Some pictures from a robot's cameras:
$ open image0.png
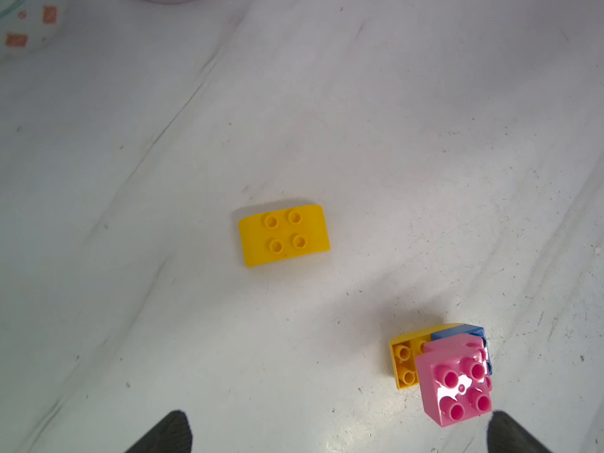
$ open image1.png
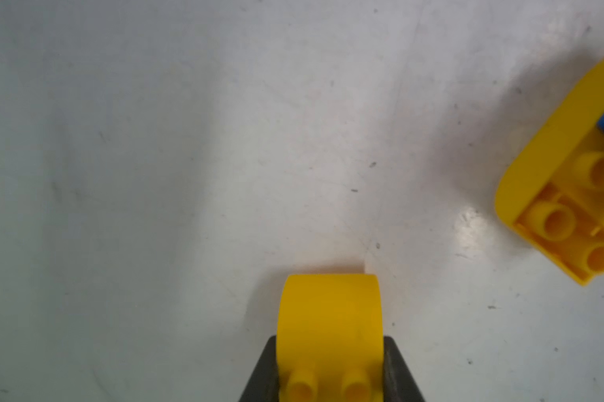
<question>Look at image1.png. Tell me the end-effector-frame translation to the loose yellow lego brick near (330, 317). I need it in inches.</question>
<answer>0.0 left / 1.1 up / 0.4 back</answer>
